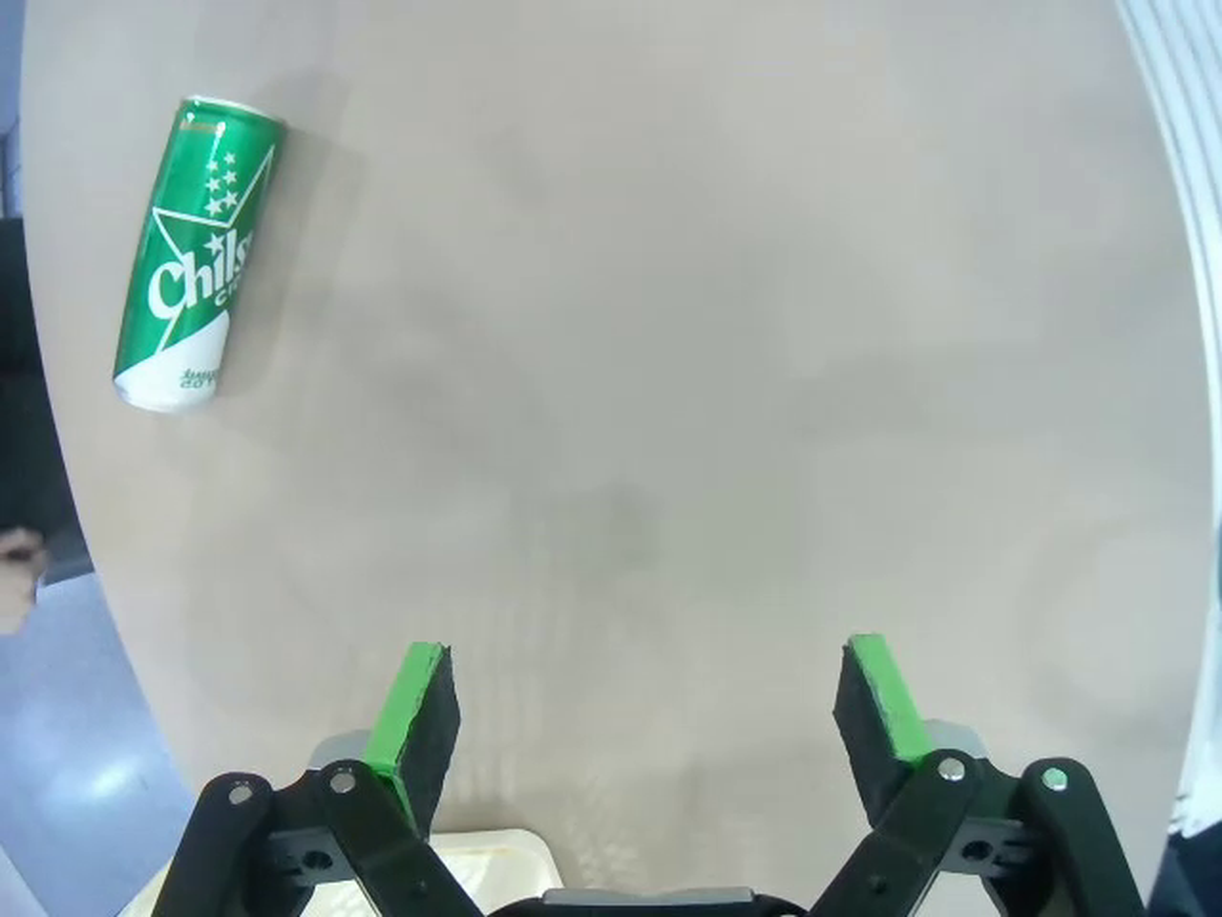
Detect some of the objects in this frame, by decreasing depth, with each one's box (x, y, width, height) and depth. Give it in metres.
1. cream plastic tray: [120, 829, 441, 88]; 0.291 m
2. green soda can: [113, 96, 171, 317]; 0.228 m

